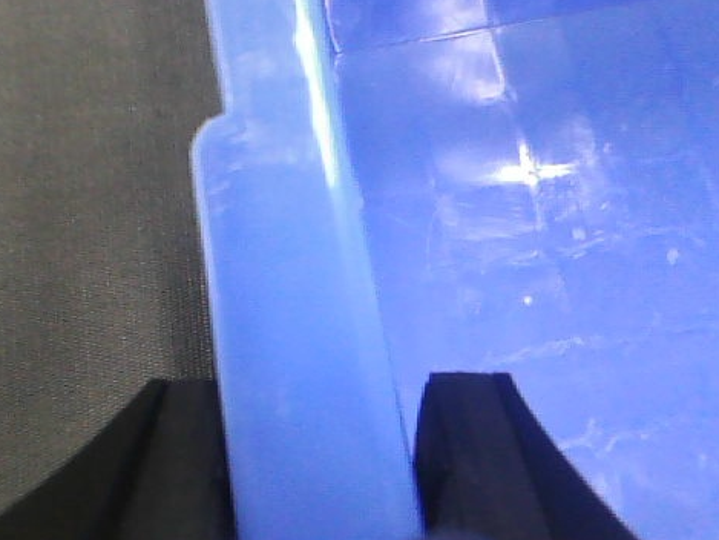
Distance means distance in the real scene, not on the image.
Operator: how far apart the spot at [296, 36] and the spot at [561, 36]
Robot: Around 8.6 in
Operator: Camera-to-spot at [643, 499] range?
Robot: Around 10.0 in
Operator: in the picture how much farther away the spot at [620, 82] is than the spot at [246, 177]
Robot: Around 7.8 in
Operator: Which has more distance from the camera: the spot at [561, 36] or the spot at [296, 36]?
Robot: The spot at [561, 36]
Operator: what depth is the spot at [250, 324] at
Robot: Around 3.5 in
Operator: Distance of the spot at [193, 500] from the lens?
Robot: Around 3.2 in
